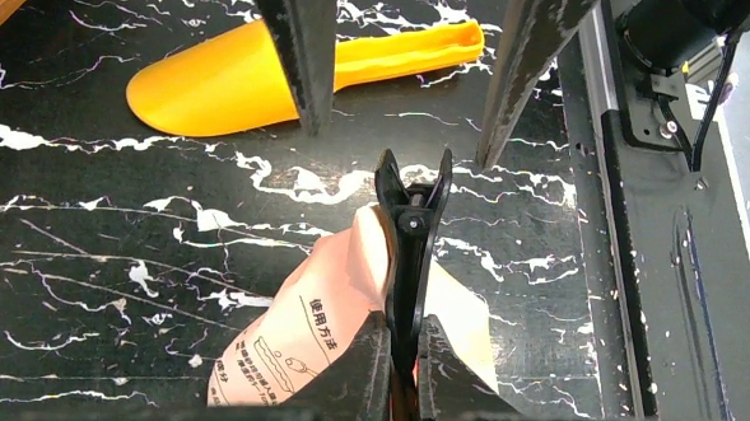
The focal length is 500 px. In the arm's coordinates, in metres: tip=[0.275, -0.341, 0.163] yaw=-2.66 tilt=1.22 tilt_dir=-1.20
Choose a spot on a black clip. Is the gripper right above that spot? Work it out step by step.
Black clip: pixel (414, 207)
Where the gripper would land: (402, 327)
Error right in the image ≈ -0.001 m
Error up in the image ≈ 0.033 m
Image right, in the arm's axes = (cos(yaw), sin(yaw)) = (cos(-2.66), sin(-2.66)) = (-0.886, -0.463)
Image up, in the arm's axes = (-sin(yaw), cos(yaw)) = (0.463, -0.886)
Move = error right × image right + error up × image up = -0.001 × (-0.886, -0.463) + 0.033 × (0.463, -0.886) = (0.016, -0.029) m
Goal = tip + move = (0.275, -0.341) + (0.016, -0.029) = (0.291, -0.370) m
Length of the move = √(0.016² + (-0.029)²) = 0.033 m
Lined up (within 0.02 m)? 0.033 ≥ 0.02, so no
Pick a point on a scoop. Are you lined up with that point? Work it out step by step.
Scoop: pixel (219, 87)
Where the gripper would land: (402, 327)
Error right in the image ≈ -0.077 m
Error up in the image ≈ 0.157 m
Image right, in the arm's axes = (cos(yaw), sin(yaw)) = (cos(-2.66), sin(-2.66)) = (-0.886, -0.463)
Image up, in the arm's axes = (-sin(yaw), cos(yaw)) = (0.463, -0.886)
Move = error right × image right + error up × image up = -0.077 × (-0.886, -0.463) + 0.157 × (0.463, -0.886) = (0.141, -0.103) m
Goal = tip + move = (0.275, -0.341) + (0.141, -0.103) = (0.416, -0.444) m
Length of the move = √(0.141² + (-0.103)²) = 0.175 m
Lined up (within 0.02 m)? 0.175 ≥ 0.02, so no
